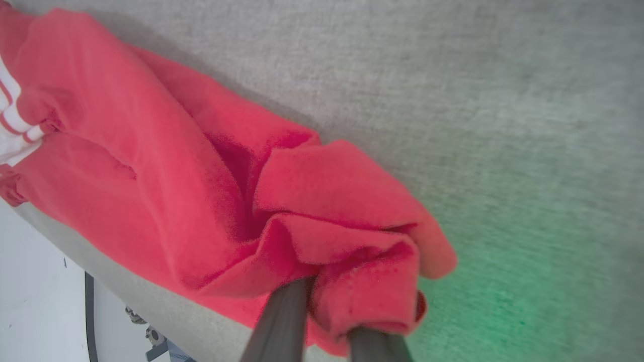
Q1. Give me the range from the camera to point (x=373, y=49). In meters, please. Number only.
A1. 0.087

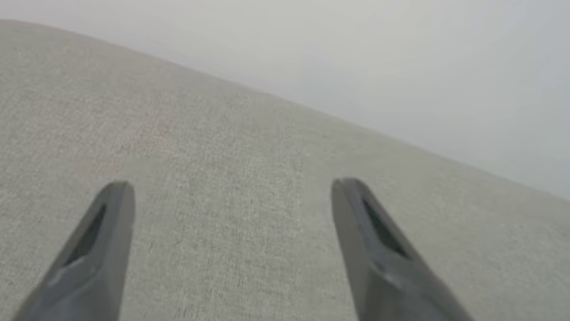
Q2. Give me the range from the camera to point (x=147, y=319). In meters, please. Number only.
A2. 0.231

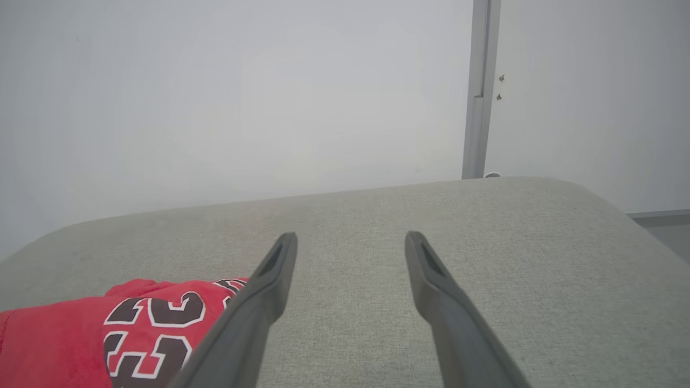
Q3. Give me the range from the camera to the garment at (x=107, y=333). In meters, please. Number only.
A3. 0.202

